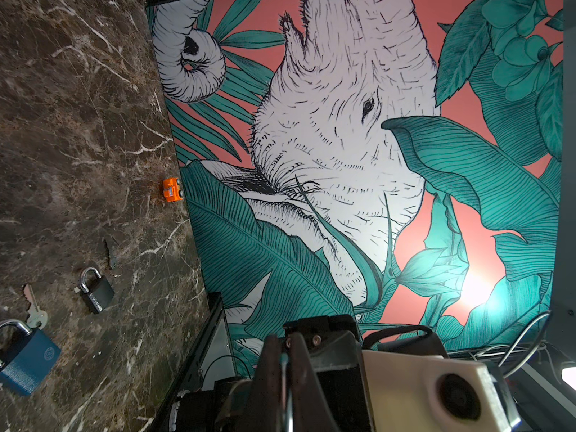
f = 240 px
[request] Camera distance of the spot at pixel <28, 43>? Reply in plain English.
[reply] The spot at pixel <28, 43> lies at roughly 245 mm from the camera.
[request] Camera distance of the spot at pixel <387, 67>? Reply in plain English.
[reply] The spot at pixel <387, 67> lies at roughly 589 mm from the camera.
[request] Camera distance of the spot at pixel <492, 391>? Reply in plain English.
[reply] The spot at pixel <492, 391> lies at roughly 131 mm from the camera.
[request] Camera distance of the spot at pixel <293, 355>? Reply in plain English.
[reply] The spot at pixel <293, 355> lies at roughly 80 mm from the camera.
